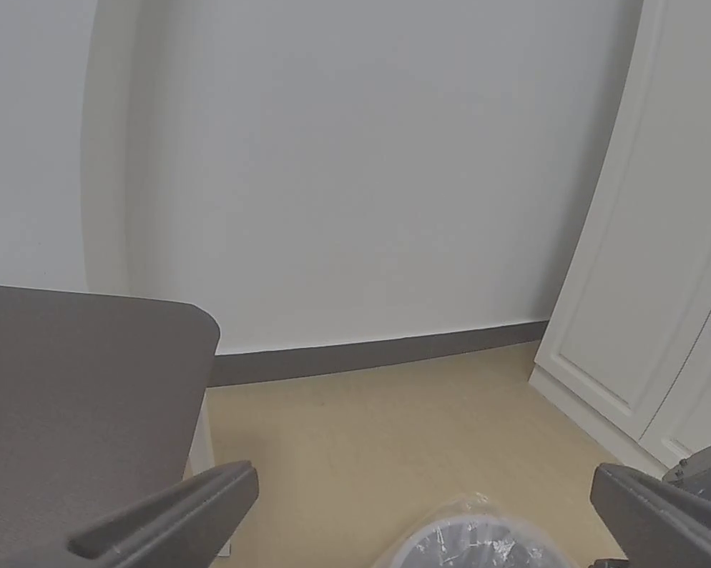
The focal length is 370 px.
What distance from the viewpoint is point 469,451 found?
2.607 ft

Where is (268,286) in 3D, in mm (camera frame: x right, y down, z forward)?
(-198, 5, 844)

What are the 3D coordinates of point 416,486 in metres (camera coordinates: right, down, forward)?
(0.115, 0.417, 0.696)

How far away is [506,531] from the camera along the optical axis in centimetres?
37.2

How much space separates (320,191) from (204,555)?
2.527 feet

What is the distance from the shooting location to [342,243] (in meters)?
0.870

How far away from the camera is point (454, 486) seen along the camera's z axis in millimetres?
699

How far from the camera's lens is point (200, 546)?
0.232 ft

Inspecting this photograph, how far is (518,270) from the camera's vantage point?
1140mm

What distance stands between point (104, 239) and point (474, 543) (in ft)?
2.139

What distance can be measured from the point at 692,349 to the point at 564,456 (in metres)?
0.414

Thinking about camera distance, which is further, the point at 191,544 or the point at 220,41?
the point at 220,41

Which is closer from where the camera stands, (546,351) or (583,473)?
(583,473)

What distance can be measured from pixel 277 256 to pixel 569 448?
88.1 cm

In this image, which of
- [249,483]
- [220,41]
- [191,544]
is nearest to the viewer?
[191,544]

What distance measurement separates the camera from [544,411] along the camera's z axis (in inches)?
37.76

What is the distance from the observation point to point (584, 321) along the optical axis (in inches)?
34.78

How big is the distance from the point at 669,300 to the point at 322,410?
0.868 metres

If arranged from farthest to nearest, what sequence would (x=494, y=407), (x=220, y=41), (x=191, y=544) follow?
(x=494, y=407), (x=220, y=41), (x=191, y=544)

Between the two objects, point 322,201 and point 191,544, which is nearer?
point 191,544

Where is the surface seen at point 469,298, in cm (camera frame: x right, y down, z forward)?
(35.0, 4.4, 110.7)

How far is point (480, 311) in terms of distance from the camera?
3.787ft

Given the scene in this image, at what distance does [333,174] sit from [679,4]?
3.127 feet
